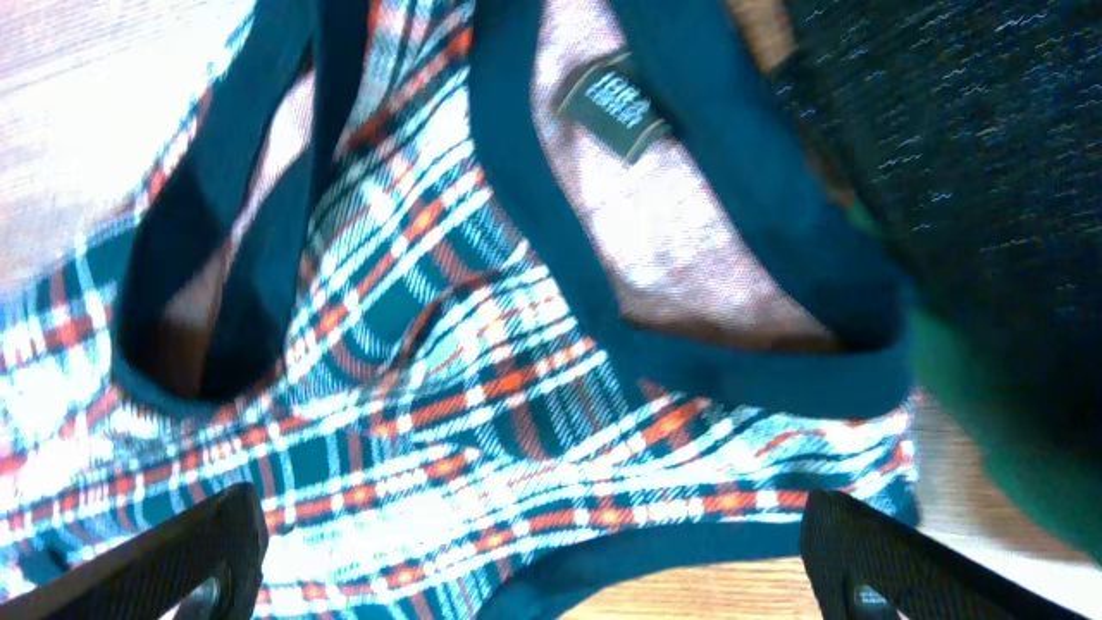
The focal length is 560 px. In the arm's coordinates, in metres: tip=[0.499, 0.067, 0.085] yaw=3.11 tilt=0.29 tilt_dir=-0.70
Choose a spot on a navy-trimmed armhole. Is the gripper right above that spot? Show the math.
Navy-trimmed armhole: pixel (829, 264)
Spot straight below the gripper: (608, 352)
Gap right in the image ≈ 0.061 m
Gap up in the image ≈ 0.031 m
Image right, in the arm's axes = (cos(yaw), sin(yaw)) = (cos(3.11), sin(3.11)) = (-1.000, 0.032)
Image up, in the arm's axes = (-sin(yaw), cos(yaw)) = (-0.032, -1.000)
Move = gap right × image right + gap up × image up = 0.061 × (-1.000, 0.032) + 0.031 × (-0.032, -1.000) = (-0.062, -0.029) m
New position = tip + move = (0.499, 0.067) + (-0.062, -0.029) = (0.437, 0.038) m
Length of the move = √((-0.062)² + (-0.029)²) = 0.068 m
Lined up (within 0.02 m)? 0.068 ≥ 0.02, so no
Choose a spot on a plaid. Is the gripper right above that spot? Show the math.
Plaid: pixel (445, 446)
Spot straight below the gripper: (608, 352)
Gap right in the image ≈ -0.058 m
Gap up in the image ≈ -0.041 m
Image right, in the arm's axes = (cos(yaw), sin(yaw)) = (cos(3.11), sin(3.11)) = (-1.000, 0.032)
Image up, in the arm's axes = (-sin(yaw), cos(yaw)) = (-0.032, -1.000)
Move = gap right × image right + gap up × image up = -0.058 × (-1.000, 0.032) + (-0.041) × (-0.032, -1.000) = (0.059, 0.039) m
New position = tip + move = (0.499, 0.067) + (0.059, 0.039) = (0.558, 0.106) m
Length of the move = √(0.059² + 0.039²) = 0.071 m
Lined up (within 0.02 m)? 0.071 ≥ 0.02, so no
